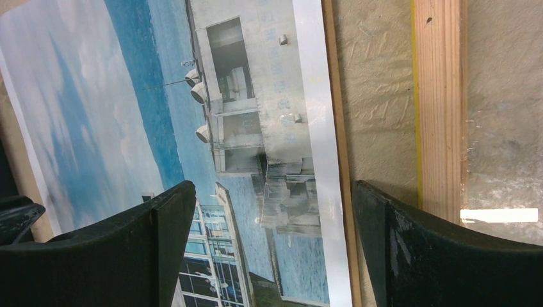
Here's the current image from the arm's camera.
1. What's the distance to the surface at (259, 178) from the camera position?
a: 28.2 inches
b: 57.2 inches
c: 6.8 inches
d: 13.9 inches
c
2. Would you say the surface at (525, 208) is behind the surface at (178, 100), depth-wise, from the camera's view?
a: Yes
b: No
b
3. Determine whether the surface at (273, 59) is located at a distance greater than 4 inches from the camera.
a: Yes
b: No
a
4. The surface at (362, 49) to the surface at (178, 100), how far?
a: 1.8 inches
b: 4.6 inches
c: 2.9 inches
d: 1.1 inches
b
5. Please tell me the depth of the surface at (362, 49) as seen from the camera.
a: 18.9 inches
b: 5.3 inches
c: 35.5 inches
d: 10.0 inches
b
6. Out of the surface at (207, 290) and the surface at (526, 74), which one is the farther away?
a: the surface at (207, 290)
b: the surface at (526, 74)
a
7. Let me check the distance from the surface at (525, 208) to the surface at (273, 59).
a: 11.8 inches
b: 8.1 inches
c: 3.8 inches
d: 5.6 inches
d
